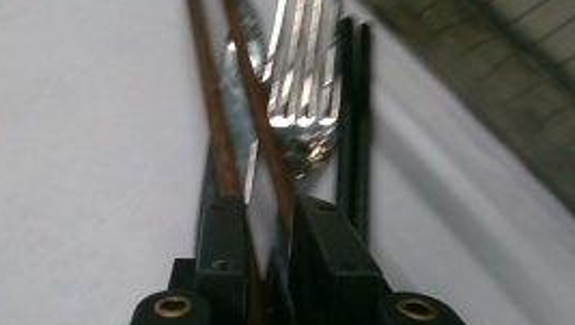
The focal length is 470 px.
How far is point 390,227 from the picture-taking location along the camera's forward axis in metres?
0.138

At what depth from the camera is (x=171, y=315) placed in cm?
6.3

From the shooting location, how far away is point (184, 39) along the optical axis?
0.159 meters

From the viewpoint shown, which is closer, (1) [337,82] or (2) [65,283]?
(2) [65,283]

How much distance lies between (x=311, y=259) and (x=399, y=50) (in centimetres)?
10.1

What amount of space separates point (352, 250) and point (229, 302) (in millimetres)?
22

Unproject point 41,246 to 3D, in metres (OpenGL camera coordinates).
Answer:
(-0.071, -0.024, -0.126)

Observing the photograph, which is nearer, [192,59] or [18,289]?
[18,289]

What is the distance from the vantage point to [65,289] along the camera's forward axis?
121 millimetres

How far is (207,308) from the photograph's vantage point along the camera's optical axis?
0.211 feet

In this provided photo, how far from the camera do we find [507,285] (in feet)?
0.437

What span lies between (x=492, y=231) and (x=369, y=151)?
0.040 meters

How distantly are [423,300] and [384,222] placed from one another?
6.7cm

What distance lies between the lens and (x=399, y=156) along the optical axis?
0.483ft

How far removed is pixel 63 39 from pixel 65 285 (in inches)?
3.40

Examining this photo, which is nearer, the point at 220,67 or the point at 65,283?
the point at 65,283

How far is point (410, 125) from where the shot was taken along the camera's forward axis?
152 mm

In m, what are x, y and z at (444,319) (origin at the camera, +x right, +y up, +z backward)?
(0.022, -0.022, -0.067)

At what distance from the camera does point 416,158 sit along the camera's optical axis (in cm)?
14.7

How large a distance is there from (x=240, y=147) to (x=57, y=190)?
0.057m

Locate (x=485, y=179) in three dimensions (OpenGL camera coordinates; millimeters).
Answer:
(57, -5, -146)
